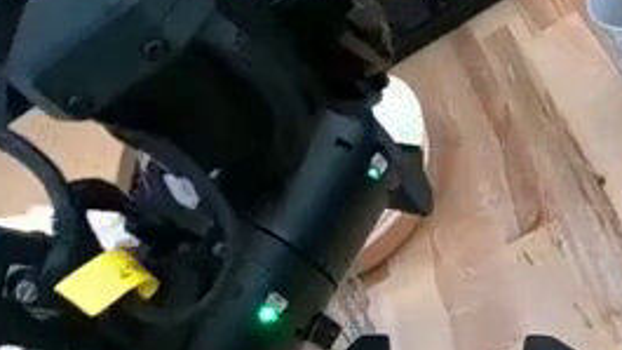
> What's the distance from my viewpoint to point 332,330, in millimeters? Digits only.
257
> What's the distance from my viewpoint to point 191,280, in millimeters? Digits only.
236
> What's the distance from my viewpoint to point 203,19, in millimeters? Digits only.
214
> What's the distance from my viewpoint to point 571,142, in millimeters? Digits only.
557
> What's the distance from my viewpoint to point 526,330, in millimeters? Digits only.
466
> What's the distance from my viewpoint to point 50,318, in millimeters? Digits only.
217
